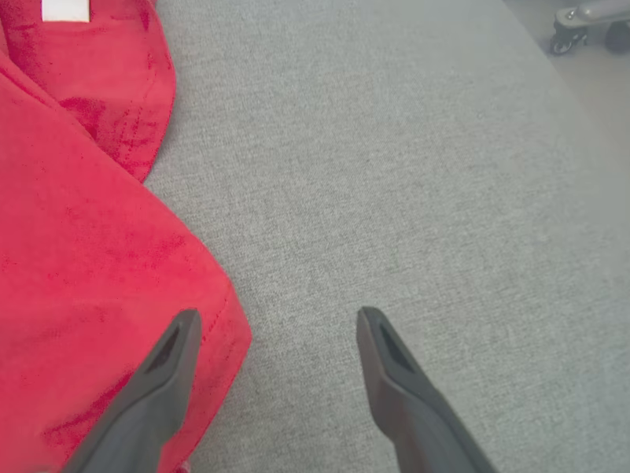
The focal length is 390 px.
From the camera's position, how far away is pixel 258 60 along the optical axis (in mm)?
208

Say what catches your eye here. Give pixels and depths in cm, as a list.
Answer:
- caster (565, 43): 79.8 cm

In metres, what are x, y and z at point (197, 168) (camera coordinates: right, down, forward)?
(-0.054, -0.032, 0.176)

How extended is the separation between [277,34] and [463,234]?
0.148m

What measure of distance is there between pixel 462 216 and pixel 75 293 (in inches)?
6.37

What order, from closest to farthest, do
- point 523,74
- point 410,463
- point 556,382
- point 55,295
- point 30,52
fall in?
point 410,463 < point 55,295 < point 556,382 < point 30,52 < point 523,74

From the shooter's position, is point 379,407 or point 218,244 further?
point 218,244

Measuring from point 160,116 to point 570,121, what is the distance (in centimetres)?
20.6

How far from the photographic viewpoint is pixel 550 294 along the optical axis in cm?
17.1

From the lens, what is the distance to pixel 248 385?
5.65 inches

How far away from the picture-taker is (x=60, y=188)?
0.141 metres

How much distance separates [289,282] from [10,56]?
0.623 feet

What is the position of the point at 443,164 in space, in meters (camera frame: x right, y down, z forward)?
(0.060, -0.034, 0.191)

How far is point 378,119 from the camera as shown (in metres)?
0.199

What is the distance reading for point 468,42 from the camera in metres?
0.233

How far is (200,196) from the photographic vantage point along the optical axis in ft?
0.560

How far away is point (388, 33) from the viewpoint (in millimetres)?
229

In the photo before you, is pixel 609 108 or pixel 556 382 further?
pixel 609 108
